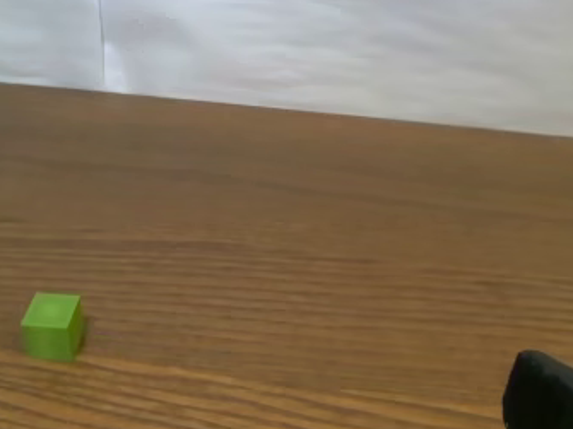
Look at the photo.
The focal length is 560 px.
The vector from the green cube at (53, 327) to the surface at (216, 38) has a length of thirty-nine centimetres.
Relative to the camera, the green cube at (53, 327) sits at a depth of twenty-nine centimetres.
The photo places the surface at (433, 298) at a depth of thirty-nine centimetres.
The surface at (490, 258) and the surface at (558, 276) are five centimetres apart.
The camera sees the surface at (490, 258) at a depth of forty-four centimetres.
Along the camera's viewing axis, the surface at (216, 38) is fifty-nine centimetres out.
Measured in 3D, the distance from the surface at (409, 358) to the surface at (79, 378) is nineteen centimetres.
